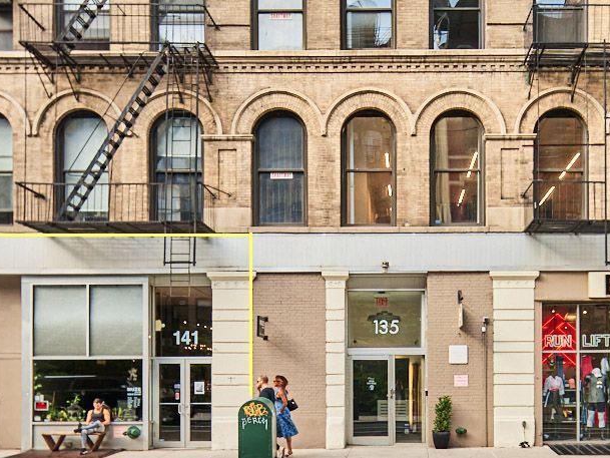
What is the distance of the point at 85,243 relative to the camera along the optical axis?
1618 centimetres

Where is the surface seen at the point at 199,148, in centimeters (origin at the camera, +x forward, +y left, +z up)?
(1639, 225, 172)

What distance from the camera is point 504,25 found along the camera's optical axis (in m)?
15.8

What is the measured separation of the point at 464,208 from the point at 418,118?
2.18 meters

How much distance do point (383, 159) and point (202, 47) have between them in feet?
14.8

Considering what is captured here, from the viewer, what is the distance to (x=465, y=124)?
16.0m

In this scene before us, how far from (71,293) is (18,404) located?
2644mm

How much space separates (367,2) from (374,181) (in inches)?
155

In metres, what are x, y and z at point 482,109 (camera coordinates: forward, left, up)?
(15.73, -3.77, 2.54)

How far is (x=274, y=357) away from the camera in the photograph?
15.8 m

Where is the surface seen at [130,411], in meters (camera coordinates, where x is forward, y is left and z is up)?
(16.13, 3.65, -3.83)

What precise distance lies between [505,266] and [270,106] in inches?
236

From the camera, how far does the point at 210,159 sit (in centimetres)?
1620

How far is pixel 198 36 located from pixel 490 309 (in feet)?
28.1

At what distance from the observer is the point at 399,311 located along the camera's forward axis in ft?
52.9

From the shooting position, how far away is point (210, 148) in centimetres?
1620

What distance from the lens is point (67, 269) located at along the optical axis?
16135 millimetres

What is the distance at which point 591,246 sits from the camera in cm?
1532
